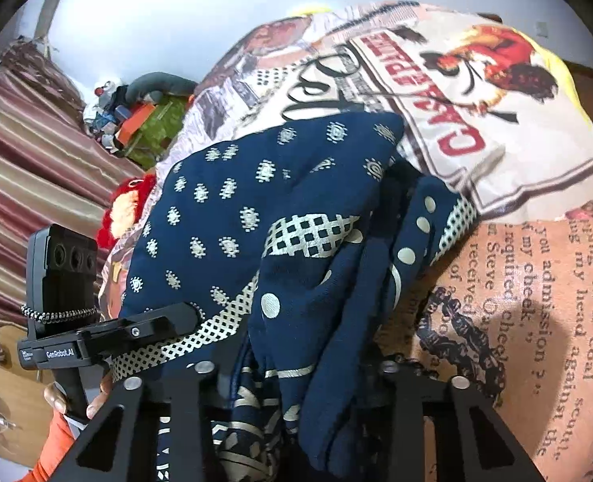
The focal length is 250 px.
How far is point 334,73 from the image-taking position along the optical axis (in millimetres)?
222

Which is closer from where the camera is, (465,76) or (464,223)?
(464,223)

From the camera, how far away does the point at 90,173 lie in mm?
1243

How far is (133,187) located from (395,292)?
719 mm

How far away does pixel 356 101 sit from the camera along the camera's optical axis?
184 millimetres

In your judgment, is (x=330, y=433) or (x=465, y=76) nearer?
(x=330, y=433)

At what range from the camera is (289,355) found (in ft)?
0.276

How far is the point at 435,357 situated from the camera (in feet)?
0.325

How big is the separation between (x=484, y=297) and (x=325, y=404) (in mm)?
93

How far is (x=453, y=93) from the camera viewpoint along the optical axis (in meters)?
0.157

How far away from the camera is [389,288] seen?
0.316 ft

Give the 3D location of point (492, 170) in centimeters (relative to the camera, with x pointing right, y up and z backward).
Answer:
(12.6, 4.8, -11.8)

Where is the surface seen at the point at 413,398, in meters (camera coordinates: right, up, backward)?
(0.036, -0.048, -0.058)

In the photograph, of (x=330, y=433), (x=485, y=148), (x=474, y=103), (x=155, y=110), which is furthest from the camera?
(x=155, y=110)

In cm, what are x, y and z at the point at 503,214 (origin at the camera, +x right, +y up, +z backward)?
(11.8, 1.7, -10.4)

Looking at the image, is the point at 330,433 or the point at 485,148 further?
the point at 485,148

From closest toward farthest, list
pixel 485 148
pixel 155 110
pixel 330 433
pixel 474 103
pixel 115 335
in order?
1. pixel 330 433
2. pixel 115 335
3. pixel 485 148
4. pixel 474 103
5. pixel 155 110

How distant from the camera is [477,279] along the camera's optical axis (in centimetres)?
10.2

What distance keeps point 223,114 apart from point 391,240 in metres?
0.452

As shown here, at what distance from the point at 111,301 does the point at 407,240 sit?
45.8 cm

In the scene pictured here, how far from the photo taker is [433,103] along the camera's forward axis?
0.156 m

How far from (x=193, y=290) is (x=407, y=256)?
0.399 feet

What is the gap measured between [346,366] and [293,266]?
0.140ft
